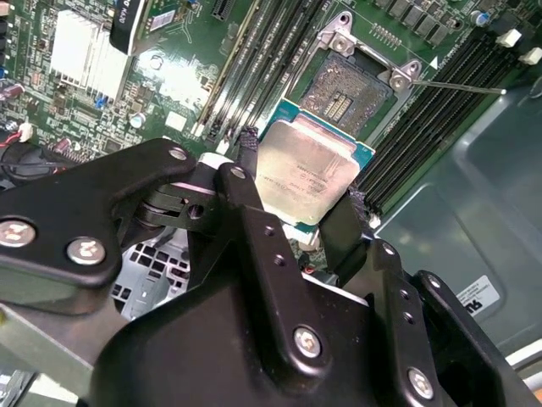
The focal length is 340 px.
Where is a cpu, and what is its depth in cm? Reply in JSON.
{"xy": [315, 170], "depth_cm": 14.1}
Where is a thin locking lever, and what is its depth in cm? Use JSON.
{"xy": [461, 86], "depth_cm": 21.3}
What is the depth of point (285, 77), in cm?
22.3
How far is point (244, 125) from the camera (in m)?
0.242
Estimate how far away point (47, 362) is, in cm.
5.8
